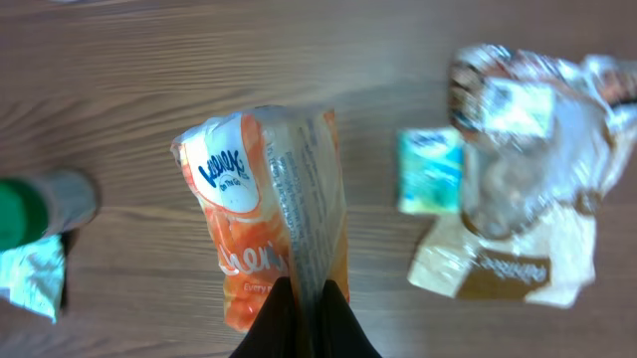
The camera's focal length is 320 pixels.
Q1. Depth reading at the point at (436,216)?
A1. approx. 31 cm

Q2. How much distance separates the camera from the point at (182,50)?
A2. approx. 32 cm

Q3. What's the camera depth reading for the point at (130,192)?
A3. approx. 35 cm

